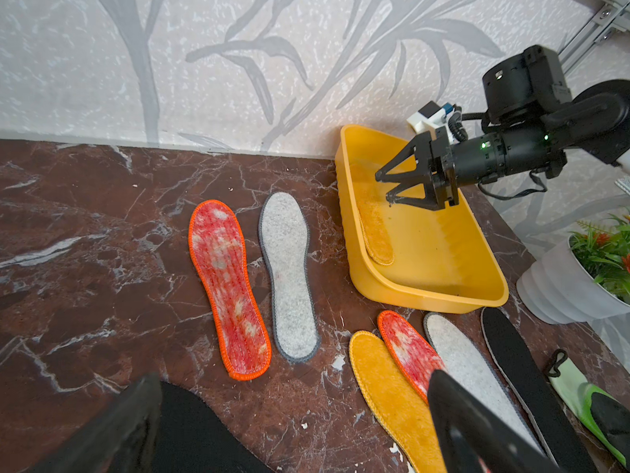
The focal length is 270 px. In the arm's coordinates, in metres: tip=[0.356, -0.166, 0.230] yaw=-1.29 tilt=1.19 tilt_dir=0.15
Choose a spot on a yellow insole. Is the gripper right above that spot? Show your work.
Yellow insole: at (398, 406)
Spot straight below the gripper: (227, 439)
Gap right in the image: about 0.195 m
Gap up in the image: about 0.034 m
Image right, in the arm's axes = (cos(yaw), sin(yaw)) = (cos(-1.29), sin(-1.29)) = (0.277, -0.961)
Image up, in the arm's axes = (-sin(yaw), cos(yaw)) = (0.961, 0.277)
Move = gap right * image right + gap up * image up = 0.195 * (0.277, -0.961) + 0.034 * (0.961, 0.277) = (0.087, -0.178) m
New position = tip + move = (0.356, -0.166) + (0.087, -0.178) = (0.443, -0.344) m
Length of the move = sqrt(0.087^2 + (-0.178)^2) = 0.198 m
Lined up (within 0.02 m)? 0.198 >= 0.02, so no
